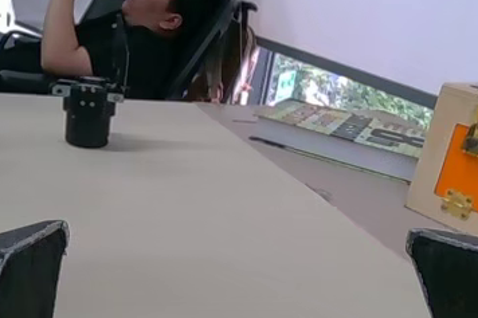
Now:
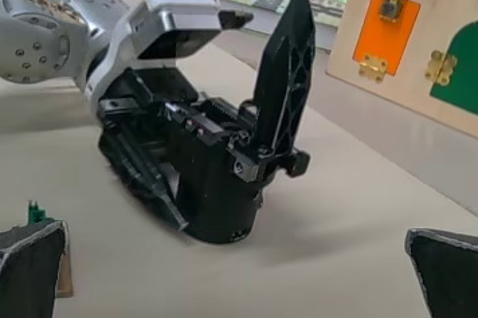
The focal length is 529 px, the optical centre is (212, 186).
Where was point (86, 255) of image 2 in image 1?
out of view
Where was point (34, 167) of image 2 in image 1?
[78, 295]
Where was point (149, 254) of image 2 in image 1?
out of view
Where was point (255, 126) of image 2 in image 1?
moved
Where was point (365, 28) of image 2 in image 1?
[447, 163]
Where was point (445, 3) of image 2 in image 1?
out of view
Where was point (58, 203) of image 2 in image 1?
out of view
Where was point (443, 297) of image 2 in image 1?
on the gripper
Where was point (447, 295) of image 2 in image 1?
on the gripper
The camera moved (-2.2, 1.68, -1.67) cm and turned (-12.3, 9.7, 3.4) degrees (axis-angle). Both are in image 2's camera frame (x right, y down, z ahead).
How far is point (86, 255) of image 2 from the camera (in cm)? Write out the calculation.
Same point in image 1: out of view, so can't triangulate
Depth ≈ 26.2 cm
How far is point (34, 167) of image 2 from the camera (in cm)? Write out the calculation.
Same point in image 1: (78, 295)
Lens distortion: small
Corrected for the turn = (78, 295) rotated by (12.3, -9.7, -3.4) degrees = (-15, 193)
Disparity in x = -15 − 34 = -49 px
Pixels from centre = -15 − 212 = -227 px
Depth = (focal length × move right − pixels from centre × move ahead) / disparity = (529 × (-2.2) − (-227) × (-1.67)) / (-49) = (-1163.8 − 379.09) / (-49) = -1542.89 / (-49) = 31.5 cm
